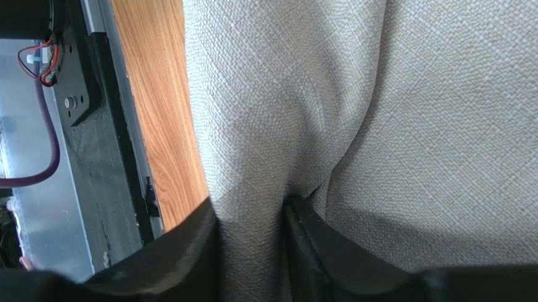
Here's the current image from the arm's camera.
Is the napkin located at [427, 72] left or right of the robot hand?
Right

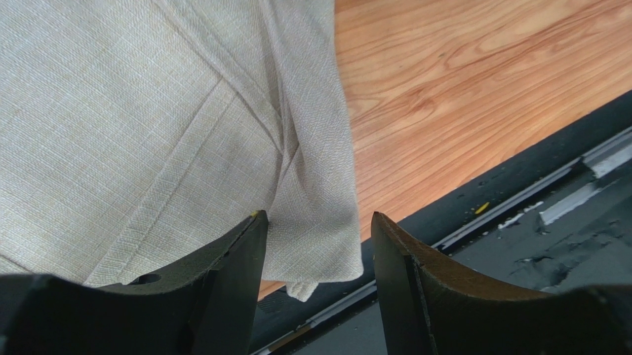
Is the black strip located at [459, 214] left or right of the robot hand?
Right

